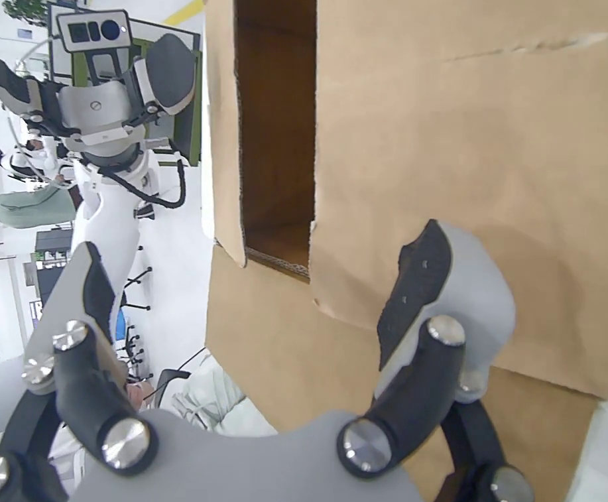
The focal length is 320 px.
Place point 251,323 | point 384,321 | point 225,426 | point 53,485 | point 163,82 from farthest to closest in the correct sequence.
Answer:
point 225,426, point 251,323, point 163,82, point 384,321, point 53,485

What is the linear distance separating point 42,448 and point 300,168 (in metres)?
0.357

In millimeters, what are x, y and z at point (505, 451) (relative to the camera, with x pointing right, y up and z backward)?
(83, -84, -140)

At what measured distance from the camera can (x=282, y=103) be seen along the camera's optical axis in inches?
13.71

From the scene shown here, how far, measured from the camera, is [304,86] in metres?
0.362

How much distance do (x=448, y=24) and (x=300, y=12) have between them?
0.766ft

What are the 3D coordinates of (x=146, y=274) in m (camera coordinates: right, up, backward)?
(-1.912, -0.302, -3.568)

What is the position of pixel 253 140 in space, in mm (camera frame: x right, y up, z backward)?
(-58, 120, -335)

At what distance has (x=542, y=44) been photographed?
10.4 cm

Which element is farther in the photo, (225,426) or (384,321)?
(225,426)

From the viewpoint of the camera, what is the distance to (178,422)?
0.060 metres

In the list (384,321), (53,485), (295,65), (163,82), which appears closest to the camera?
(53,485)

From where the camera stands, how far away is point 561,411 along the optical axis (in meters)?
0.125

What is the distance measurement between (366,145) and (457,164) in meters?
0.043

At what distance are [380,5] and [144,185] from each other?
1.120 feet

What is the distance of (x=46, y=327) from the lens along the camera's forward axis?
0.076 m

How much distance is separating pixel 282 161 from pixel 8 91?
0.846 feet

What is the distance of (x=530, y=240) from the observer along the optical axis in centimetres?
12.0

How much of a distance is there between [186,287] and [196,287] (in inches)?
9.01

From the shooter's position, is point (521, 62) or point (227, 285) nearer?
point (521, 62)

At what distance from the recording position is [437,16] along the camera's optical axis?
122 millimetres

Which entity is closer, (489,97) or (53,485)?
(53,485)

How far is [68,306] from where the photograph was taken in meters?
0.081
